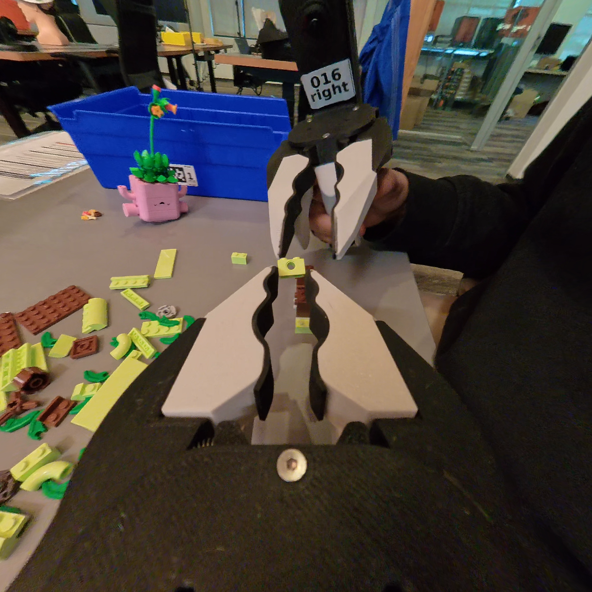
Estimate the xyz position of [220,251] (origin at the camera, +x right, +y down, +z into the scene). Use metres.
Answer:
(-0.090, -0.053, 0.295)

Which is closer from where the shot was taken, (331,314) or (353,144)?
(331,314)

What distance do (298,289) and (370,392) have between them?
153 mm

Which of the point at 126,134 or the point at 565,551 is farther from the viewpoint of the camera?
the point at 126,134

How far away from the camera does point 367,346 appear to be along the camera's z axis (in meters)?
0.084

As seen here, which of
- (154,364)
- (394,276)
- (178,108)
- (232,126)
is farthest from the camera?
(178,108)

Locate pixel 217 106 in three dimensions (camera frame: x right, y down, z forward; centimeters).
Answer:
(-14.6, -35.2, 46.2)

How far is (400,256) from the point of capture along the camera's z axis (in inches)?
12.35

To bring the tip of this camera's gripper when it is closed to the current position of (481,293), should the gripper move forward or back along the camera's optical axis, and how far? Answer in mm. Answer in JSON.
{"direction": "forward", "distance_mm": 78}

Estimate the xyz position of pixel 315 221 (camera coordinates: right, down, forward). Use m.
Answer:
(0.019, -0.073, 0.242)

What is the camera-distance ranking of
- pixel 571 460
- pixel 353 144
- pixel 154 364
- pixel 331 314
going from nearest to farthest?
pixel 154 364 → pixel 331 314 → pixel 571 460 → pixel 353 144

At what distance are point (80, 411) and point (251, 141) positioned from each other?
0.328 m

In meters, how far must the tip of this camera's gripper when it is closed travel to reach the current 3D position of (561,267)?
0.181

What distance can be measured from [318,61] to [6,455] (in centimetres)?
33.1

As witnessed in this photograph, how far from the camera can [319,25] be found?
0.166 meters

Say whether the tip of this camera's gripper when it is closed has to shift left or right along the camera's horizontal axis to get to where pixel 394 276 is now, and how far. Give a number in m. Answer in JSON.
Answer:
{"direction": "right", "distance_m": 0.113}

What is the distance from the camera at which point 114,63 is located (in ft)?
6.106

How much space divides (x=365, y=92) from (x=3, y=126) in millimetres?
3697

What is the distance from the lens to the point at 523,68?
261.3cm

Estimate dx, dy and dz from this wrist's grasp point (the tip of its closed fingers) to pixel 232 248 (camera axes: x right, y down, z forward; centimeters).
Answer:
(-7.8, -4.4, 15.0)

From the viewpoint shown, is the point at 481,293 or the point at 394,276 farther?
the point at 394,276

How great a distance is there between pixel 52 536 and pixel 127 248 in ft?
1.001

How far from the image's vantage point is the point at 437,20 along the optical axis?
4.326 meters

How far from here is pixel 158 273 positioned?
258 millimetres

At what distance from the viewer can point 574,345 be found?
14.3 cm

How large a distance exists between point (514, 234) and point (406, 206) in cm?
13.0

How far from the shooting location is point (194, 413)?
2.50 inches
